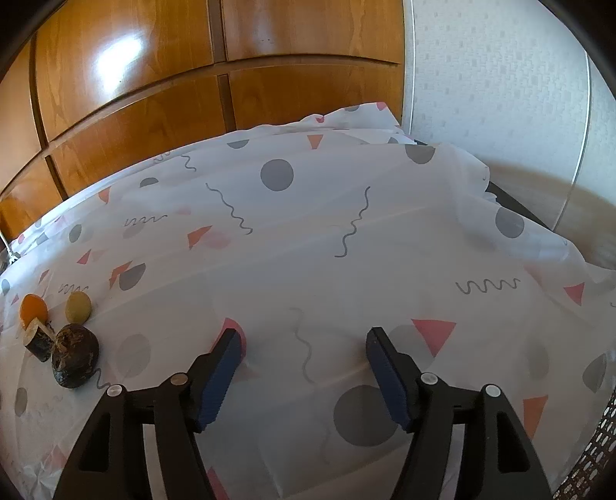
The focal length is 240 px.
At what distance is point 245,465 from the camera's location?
2.89 inches

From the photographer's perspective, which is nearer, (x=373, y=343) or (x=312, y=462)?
(x=312, y=462)

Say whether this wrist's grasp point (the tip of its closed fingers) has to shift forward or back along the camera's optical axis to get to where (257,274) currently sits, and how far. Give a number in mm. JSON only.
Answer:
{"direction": "forward", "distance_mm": 25}

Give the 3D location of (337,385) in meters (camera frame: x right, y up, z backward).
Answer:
(0.016, -0.055, -0.100)

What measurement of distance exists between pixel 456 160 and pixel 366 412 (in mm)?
213

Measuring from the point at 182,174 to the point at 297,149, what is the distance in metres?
0.151

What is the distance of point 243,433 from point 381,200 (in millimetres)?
196

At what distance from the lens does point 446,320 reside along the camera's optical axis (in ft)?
0.389

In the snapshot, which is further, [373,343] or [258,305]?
[258,305]

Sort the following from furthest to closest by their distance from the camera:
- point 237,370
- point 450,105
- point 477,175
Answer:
point 450,105 → point 477,175 → point 237,370

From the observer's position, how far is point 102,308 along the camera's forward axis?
0.451 ft

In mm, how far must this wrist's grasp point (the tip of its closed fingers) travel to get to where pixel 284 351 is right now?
19

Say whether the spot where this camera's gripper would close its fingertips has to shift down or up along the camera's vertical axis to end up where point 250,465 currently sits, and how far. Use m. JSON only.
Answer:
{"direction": "down", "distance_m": 0.048}

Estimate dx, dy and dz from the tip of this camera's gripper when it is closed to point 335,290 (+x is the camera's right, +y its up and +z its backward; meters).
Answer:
(0.018, 0.023, -0.011)

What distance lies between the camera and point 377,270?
0.149m

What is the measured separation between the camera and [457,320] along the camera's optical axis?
0.384ft

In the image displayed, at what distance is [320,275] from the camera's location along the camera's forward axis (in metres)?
0.149

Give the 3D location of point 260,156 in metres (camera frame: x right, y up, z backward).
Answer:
(-0.051, 0.138, -0.265)

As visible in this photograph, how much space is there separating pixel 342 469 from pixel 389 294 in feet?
0.328

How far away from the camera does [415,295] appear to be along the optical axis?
133 mm

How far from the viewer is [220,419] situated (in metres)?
0.089

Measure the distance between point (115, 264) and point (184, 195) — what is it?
10.3 cm

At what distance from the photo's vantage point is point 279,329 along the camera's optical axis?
4.91 inches

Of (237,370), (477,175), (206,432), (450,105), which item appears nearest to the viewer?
(206,432)

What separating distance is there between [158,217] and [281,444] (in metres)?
0.245

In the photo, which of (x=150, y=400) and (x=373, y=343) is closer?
(x=150, y=400)

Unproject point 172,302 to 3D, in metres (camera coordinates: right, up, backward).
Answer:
(-0.086, -0.023, -0.140)
